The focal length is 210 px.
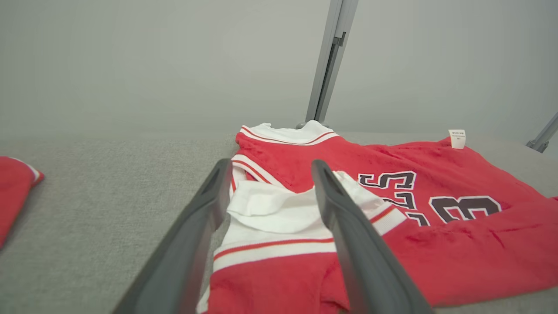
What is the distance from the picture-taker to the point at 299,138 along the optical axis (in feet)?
1.07

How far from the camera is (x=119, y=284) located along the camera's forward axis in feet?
0.46

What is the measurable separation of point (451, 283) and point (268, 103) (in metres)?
0.54

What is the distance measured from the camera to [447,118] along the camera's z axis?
2.480 feet

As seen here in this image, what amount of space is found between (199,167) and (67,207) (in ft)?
0.40

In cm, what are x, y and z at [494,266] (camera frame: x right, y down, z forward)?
(17.8, 9.3, 16.4)

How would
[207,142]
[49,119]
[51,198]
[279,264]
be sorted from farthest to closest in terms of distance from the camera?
[49,119]
[207,142]
[51,198]
[279,264]

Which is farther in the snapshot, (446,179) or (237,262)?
(446,179)

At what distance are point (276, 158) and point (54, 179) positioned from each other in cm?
24.0

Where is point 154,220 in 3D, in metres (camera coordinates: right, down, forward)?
(-0.108, 0.058, 0.184)

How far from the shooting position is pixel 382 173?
0.850 feet

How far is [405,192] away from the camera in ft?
0.78

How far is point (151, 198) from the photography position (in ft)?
0.67

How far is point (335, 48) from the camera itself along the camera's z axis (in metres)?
0.56

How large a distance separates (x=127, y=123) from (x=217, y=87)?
0.27 metres

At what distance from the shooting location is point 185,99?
0.56m

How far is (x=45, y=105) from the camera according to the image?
0.50 meters

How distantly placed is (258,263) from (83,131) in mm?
674

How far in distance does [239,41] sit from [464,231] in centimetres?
53.3

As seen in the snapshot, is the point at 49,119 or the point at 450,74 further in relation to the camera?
the point at 450,74

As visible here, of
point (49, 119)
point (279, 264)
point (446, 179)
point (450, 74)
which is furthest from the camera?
point (450, 74)

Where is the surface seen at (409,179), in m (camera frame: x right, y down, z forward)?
(0.156, 0.031, 0.250)

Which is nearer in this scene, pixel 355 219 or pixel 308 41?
pixel 355 219
